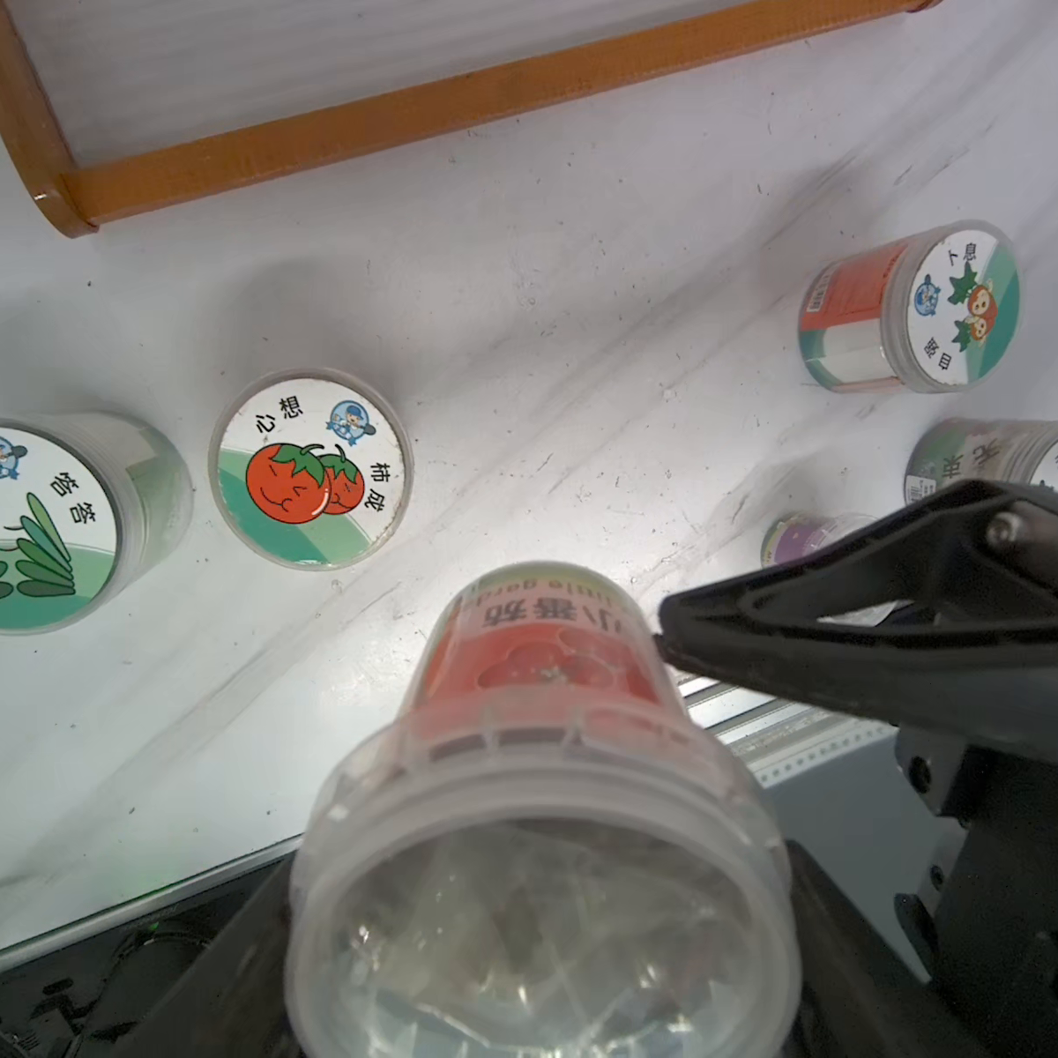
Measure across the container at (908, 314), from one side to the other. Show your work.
Physical size ≈ 8.2 cm
Edges: (891, 243), (932, 392)
Size in the image = √((932 − 891)² + (392 − 243)²) = 155 px
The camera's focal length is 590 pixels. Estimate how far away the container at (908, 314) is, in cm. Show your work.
Depth = focal length × physical size ÷ size in the image = 590 × 8.2 ÷ 155 = 31.2 cm
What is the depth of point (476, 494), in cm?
36.2
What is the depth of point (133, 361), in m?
0.30
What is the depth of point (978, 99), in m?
0.39
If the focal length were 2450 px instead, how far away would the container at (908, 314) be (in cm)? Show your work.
Depth = focal length × physical size ÷ size in the image = 2450 × 8.2 ÷ 155 = 129.6 cm
